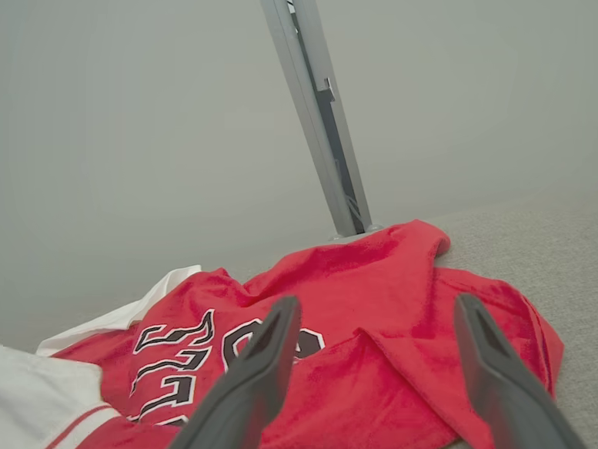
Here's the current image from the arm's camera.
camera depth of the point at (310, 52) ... 0.61 m
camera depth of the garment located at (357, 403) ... 0.17 m
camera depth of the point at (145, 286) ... 0.80 m
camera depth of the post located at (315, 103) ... 0.64 m
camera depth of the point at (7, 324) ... 0.87 m
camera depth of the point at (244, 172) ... 0.69 m
